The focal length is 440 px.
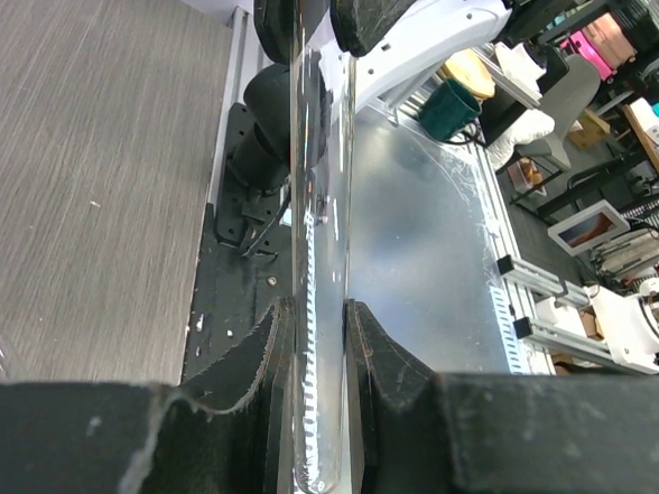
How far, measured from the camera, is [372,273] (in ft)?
1.81

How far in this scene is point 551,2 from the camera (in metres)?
0.40

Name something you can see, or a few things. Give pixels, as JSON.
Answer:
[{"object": "thin glass tube", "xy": [319, 205]}]

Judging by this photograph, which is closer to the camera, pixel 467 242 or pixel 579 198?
pixel 467 242

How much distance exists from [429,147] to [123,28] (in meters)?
0.53

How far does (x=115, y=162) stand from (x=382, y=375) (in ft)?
1.33

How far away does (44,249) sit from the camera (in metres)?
0.34

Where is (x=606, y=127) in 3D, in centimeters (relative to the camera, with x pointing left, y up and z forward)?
(-329.2, 142.4, 518.3)

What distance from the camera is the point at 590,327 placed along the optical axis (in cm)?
84.9

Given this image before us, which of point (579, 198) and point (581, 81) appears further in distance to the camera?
point (579, 198)

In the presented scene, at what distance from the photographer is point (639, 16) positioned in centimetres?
397.0

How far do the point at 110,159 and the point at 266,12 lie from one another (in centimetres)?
35.0

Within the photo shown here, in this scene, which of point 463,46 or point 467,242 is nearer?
point 463,46

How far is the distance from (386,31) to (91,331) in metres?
0.31

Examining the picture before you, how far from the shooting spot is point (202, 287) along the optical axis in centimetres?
40.3

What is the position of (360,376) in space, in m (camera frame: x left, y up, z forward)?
(-0.006, -0.023, 0.079)

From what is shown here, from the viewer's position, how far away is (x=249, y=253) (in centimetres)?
44.5

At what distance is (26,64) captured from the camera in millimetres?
403
